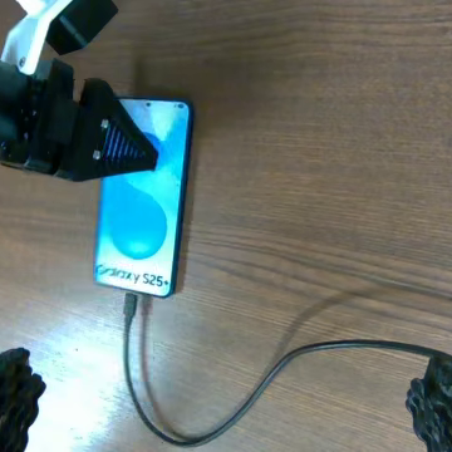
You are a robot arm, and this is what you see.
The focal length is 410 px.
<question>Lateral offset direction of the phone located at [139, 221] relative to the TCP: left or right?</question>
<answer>left</answer>
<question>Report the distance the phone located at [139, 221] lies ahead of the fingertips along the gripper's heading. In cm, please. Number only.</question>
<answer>24</answer>
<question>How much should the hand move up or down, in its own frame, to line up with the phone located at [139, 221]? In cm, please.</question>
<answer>7 down</answer>
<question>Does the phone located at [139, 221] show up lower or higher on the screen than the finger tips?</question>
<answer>higher</answer>
